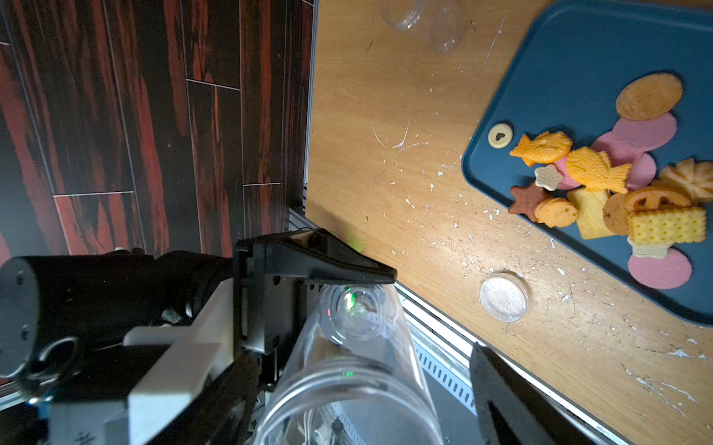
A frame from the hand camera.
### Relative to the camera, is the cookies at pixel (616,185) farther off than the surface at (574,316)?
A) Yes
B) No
B

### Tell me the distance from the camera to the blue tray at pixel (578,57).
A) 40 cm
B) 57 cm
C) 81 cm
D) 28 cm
D

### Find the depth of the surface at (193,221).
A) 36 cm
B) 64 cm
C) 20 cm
B

